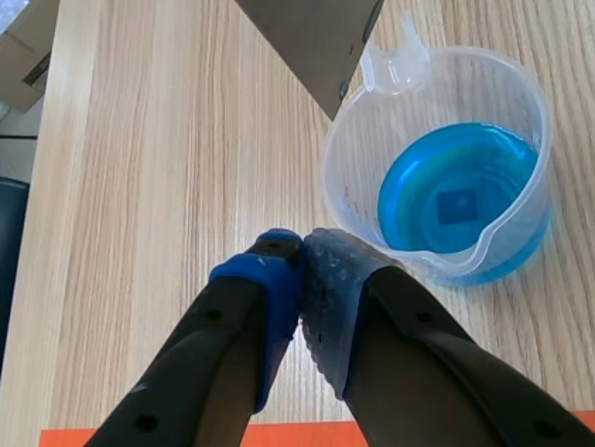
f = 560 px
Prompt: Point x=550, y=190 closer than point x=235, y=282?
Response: no

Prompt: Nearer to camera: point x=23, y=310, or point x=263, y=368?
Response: point x=263, y=368

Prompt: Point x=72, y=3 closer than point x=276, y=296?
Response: no

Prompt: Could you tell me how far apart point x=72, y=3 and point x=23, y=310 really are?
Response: roughly 35.5 cm

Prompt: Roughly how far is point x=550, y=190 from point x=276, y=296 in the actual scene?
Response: roughly 22.7 cm

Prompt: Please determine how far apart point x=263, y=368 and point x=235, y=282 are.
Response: roughly 1.9 cm

